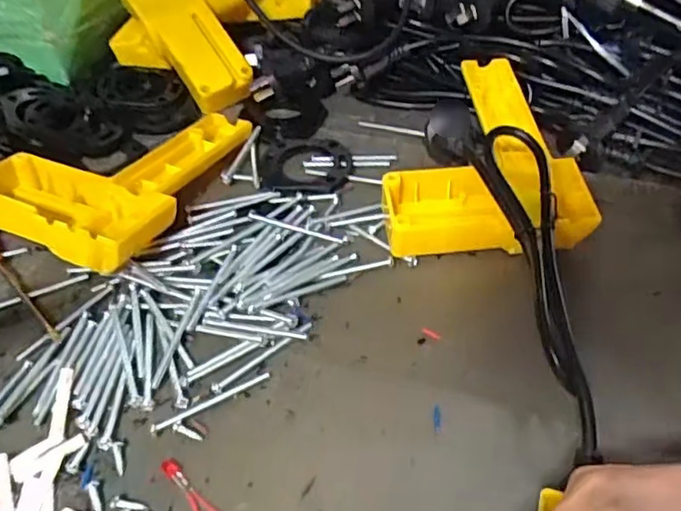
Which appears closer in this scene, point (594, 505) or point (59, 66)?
point (594, 505)

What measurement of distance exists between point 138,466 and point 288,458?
64mm

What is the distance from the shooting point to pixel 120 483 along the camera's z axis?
10.36 inches

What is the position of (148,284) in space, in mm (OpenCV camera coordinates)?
(-101, 16, 329)

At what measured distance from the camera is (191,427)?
10.90 inches

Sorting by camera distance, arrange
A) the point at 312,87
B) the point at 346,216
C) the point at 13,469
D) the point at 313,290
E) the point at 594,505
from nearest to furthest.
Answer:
1. the point at 594,505
2. the point at 13,469
3. the point at 313,290
4. the point at 346,216
5. the point at 312,87

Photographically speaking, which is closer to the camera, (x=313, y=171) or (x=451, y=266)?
(x=451, y=266)

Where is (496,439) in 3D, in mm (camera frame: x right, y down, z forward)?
(69, 82, 264)

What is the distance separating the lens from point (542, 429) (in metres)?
0.264

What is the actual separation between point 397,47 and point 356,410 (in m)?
0.265

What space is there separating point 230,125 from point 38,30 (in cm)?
16.2

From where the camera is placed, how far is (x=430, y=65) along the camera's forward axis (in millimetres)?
453

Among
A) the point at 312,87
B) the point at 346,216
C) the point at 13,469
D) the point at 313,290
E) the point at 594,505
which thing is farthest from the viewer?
the point at 312,87

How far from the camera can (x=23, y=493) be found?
0.856ft

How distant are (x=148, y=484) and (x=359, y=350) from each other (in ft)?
0.361

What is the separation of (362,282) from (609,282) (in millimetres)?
138

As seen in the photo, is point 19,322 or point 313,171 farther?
point 313,171

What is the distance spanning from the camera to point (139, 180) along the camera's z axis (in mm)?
366

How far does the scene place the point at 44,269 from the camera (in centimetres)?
35.1

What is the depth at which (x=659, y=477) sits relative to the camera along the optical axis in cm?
19.0

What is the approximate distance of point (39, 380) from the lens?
0.299 meters

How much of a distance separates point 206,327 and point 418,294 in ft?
0.366

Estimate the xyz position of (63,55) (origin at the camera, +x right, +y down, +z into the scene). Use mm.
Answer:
(-203, -148, 465)
